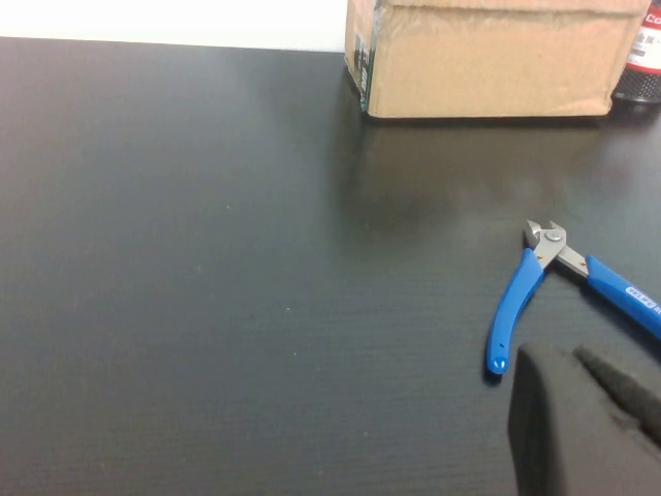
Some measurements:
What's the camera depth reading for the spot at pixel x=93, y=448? 0.246 m.
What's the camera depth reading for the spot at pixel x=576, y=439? 0.078 m.
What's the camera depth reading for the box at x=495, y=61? 0.455 m.
